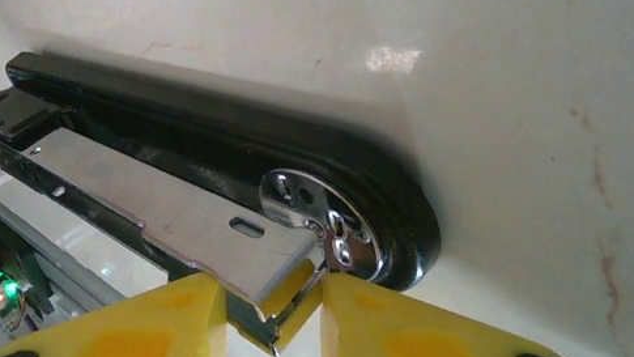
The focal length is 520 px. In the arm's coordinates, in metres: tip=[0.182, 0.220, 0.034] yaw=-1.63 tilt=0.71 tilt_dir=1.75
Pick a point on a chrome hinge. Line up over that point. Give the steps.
Chrome hinge: pixel (330, 222)
Spot straight below the gripper: (275, 296)
Gap right in the picture ≈ 0.002 m
Gap up in the picture ≈ 0.010 m
Picture right, in the arm's axes = (cos(yaw), sin(yaw)) = (cos(-1.63), sin(-1.63)) = (-0.059, -0.998)
Picture up, in the arm's axes = (-sin(yaw), cos(yaw)) = (0.998, -0.059)
Move = gap right * picture right + gap up * picture up = 0.002 * (-0.059, -0.998) + 0.010 * (0.998, -0.059) = (0.010, -0.003) m
Target = tip + move = (0.182, 0.220) + (0.010, -0.003) = (0.192, 0.217) m
Length of the move = sqrt(0.010^2 + (-0.003)^2) = 0.010 m
Already lined up (within 0.02 m)? 0.010 < 0.02, so yes
